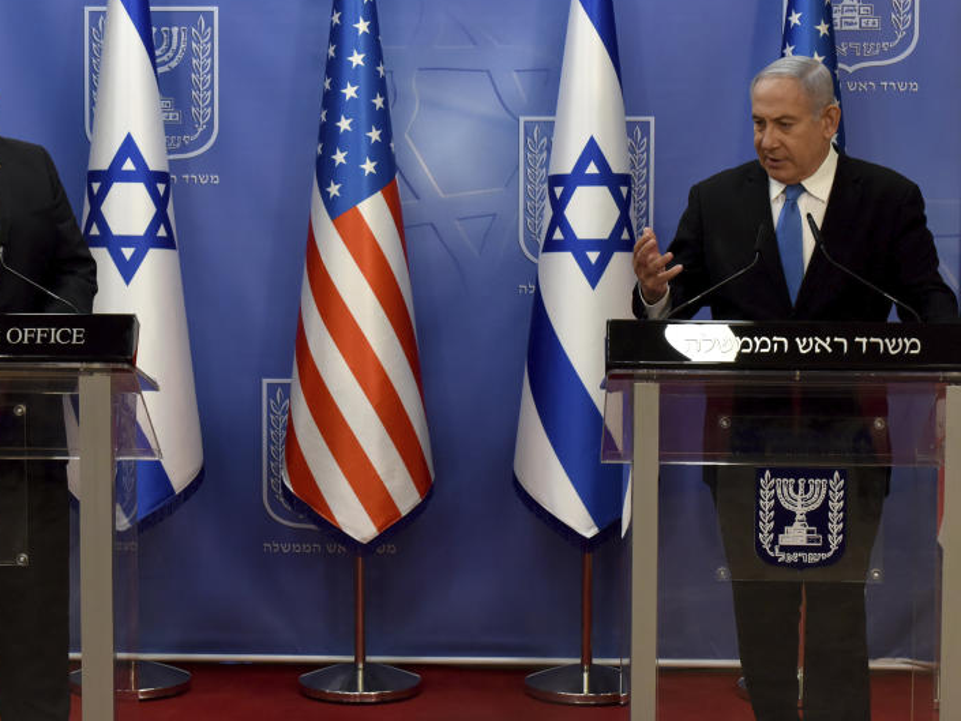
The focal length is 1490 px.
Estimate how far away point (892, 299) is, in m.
2.862
